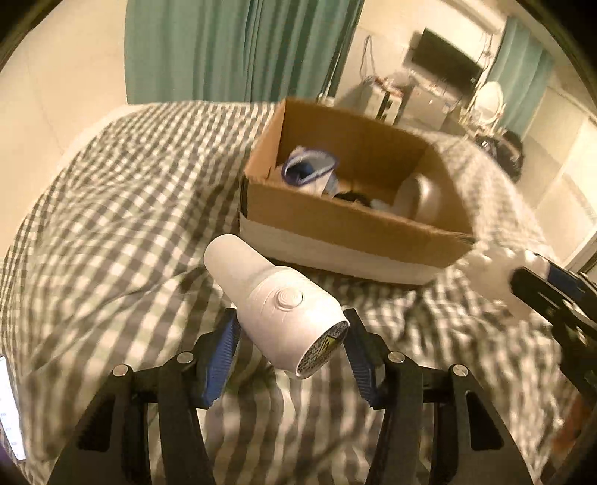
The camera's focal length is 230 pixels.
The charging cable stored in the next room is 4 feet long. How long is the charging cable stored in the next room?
4 feet
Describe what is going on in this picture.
A black gripper with blue pads is positioned around a white, rounded device with a round button on it. Behind it, an open container with a few items inside rests on checkered fabric. Green curtains and a dark screen can be seen in the background.
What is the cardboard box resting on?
It is resting on a bed with a gray and white checkered cover.
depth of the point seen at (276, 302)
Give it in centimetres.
9.1 centimetres
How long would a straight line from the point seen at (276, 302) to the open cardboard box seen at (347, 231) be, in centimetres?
9.9 centimetres
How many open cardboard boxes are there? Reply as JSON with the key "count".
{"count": 1}
